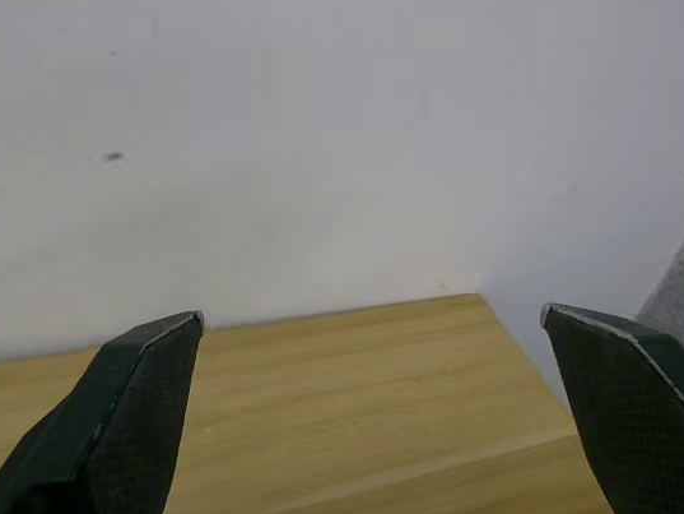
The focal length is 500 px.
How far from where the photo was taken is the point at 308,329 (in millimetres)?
278

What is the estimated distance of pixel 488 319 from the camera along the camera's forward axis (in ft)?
0.992

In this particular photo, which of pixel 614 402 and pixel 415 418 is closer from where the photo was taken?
pixel 614 402

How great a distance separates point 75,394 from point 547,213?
0.310 metres

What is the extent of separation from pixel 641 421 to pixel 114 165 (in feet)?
0.691

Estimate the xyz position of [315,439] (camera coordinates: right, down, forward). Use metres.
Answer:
(-0.012, 0.083, 0.223)

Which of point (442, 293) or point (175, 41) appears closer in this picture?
point (175, 41)

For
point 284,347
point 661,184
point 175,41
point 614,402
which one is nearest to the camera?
point 614,402

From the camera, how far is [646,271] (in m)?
0.402

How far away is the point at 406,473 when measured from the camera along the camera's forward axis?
21.3cm

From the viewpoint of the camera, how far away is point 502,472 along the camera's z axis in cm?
21.6

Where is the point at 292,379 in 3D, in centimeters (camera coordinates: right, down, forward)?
(-2.5, 6.2, 25.0)

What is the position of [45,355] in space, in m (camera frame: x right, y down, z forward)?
(-0.153, 0.051, 0.250)

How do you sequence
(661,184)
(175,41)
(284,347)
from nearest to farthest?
(175,41) → (284,347) → (661,184)

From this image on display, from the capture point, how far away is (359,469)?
213 mm

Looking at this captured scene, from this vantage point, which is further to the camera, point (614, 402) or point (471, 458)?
point (471, 458)

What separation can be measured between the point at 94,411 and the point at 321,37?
0.616 ft

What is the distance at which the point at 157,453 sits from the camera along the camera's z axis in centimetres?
7.4

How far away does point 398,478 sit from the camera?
211 millimetres

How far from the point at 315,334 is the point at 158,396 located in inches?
7.96

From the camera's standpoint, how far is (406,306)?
0.303m

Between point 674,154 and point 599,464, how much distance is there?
32.3 centimetres

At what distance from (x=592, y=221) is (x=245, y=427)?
26.8cm
